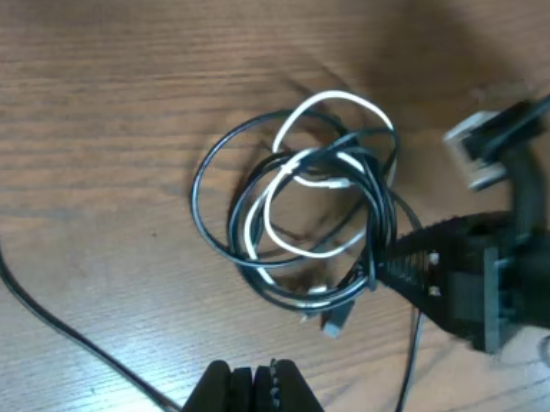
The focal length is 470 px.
Depth of the point at (252, 289) from the viewer? Answer in a sentence. The photo places the point at (252, 289) at a depth of 0.364 m.
distance from camera to the point at (530, 116)? Answer in a sentence. The camera's distance to the point at (530, 116) comes out to 0.262 m.
When you look at this photo, can you tell me which of the two, the point at (280, 302) or the point at (463, 66), is positioned farther away from the camera that took it? Answer in a sentence. Seen from the camera, of the point at (280, 302) and the point at (463, 66) the further one is the point at (463, 66).
how far is the point at (252, 289) from the point at (463, 66) in real life
Answer in a sentence. distance from the point at (463, 66) to the point at (252, 289) is roughly 0.296 m
what is distance of the point at (83, 331) to the camera
Answer in a sentence. By my estimate, the point at (83, 331) is 0.315 m from the camera.
Let me know the depth of the point at (284, 252). Answer in a sentence. Seen from the camera, the point at (284, 252) lies at a depth of 0.376 m.
Depth estimate for the point at (119, 228), please. Answer in a sentence. The camera's distance to the point at (119, 228) comes out to 0.327 m.
what is distance between the point at (83, 331) and the point at (280, 302)
Answer in a sentence. The actual distance between the point at (83, 331) and the point at (280, 302) is close to 0.148 m.
